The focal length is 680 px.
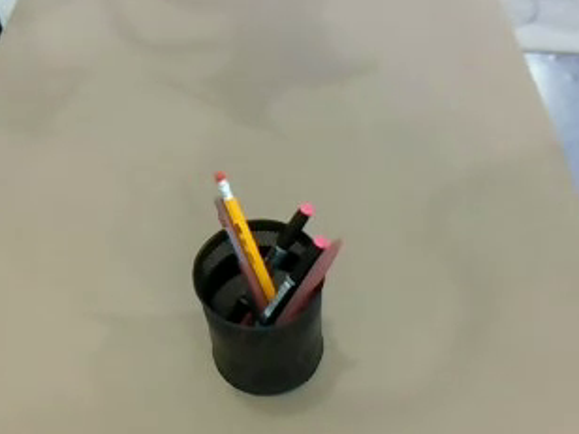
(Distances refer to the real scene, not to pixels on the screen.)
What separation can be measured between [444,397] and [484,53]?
1.326 ft

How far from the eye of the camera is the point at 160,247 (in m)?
0.56

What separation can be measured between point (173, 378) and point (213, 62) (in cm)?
36.2

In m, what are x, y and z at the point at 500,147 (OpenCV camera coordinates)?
(0.199, -0.067, 0.622)

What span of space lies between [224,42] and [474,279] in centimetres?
38.2

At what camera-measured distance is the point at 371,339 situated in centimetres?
50.0

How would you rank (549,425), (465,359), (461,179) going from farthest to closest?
(461,179), (465,359), (549,425)

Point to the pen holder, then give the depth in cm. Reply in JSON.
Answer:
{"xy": [262, 320], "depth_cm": 42.0}

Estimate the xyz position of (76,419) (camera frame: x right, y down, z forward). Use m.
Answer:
(-0.155, 0.146, 0.464)

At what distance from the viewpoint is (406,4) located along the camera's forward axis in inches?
30.39

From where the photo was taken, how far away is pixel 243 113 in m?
0.66

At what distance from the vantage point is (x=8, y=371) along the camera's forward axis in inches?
19.27

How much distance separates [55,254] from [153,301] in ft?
0.34

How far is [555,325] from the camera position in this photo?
50.1 cm

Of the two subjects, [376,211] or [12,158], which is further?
[12,158]

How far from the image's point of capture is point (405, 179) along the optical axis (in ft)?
1.97

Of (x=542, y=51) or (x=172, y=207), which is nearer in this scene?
(x=172, y=207)

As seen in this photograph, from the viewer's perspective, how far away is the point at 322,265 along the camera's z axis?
409mm
